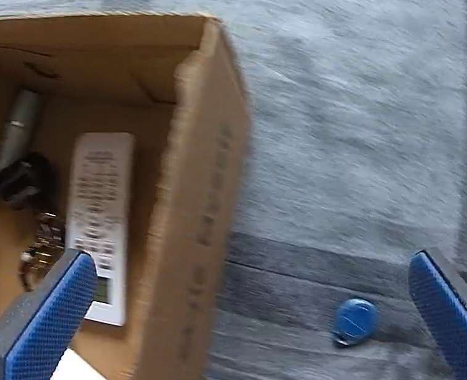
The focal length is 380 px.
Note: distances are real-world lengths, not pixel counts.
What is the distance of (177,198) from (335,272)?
133 millimetres

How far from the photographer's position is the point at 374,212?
0.239 metres

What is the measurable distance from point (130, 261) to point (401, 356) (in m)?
0.197

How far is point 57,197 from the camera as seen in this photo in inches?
11.16

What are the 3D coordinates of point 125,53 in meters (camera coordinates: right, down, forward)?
(-0.063, -0.077, 0.203)

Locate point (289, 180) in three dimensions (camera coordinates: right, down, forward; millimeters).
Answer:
(37, -6, 254)

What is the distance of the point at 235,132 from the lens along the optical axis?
219mm

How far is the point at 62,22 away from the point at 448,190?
265mm

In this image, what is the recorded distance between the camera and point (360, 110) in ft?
0.825

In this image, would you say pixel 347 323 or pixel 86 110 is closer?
pixel 347 323

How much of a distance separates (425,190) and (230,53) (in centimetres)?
15.7

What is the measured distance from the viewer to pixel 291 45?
0.269 m

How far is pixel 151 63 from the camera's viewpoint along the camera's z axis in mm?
212

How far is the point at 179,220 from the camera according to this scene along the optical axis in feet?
0.514

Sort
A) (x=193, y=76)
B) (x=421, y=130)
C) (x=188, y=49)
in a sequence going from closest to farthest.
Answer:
(x=193, y=76), (x=188, y=49), (x=421, y=130)

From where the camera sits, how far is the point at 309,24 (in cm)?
27.0

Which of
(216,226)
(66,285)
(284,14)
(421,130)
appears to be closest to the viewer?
(66,285)

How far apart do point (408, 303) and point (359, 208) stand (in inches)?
2.87

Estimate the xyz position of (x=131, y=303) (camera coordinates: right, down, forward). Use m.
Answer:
(-0.073, 0.082, 0.257)

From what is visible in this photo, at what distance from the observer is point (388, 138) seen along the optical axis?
24.5cm

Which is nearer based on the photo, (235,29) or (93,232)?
(93,232)

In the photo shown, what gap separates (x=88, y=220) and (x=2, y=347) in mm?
190
